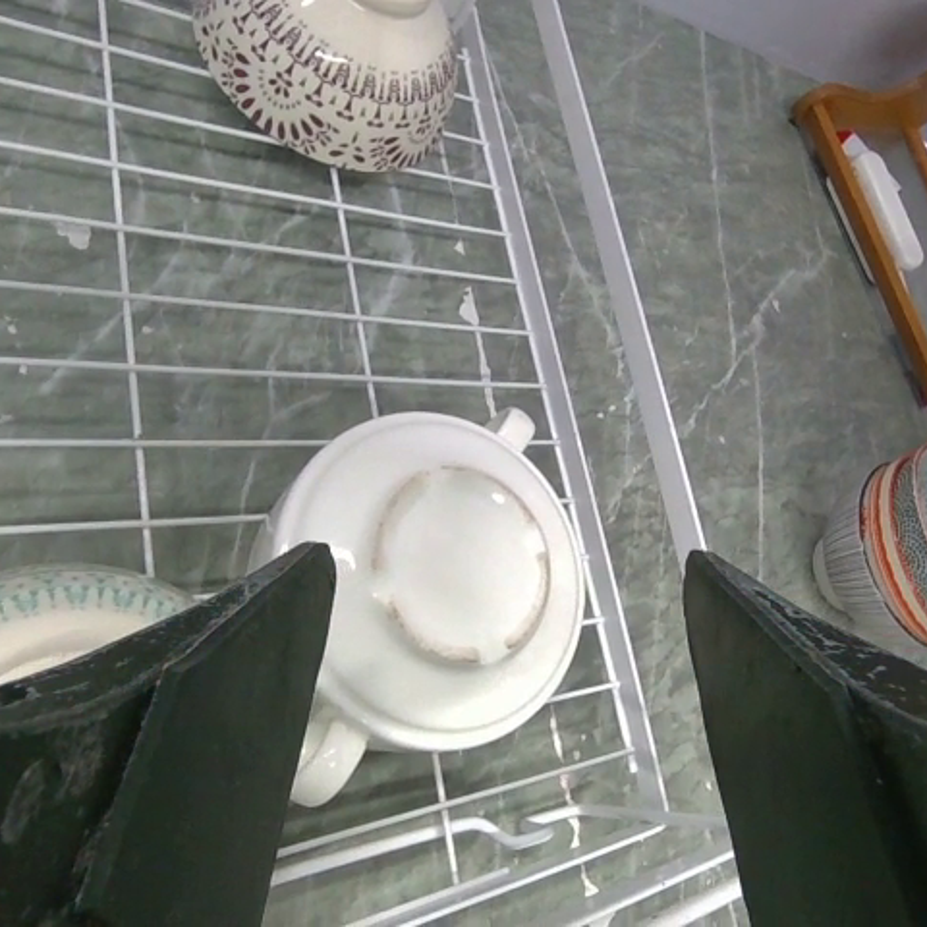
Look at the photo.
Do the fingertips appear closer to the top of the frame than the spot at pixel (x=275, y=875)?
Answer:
yes
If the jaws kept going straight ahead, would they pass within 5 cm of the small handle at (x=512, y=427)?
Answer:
no
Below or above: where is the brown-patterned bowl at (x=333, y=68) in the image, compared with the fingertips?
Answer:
above
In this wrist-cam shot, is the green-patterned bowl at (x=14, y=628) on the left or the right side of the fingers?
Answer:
left
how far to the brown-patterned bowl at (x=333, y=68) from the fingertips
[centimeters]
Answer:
approximately 22.9 cm
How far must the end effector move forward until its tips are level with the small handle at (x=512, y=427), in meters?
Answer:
approximately 0.108 m
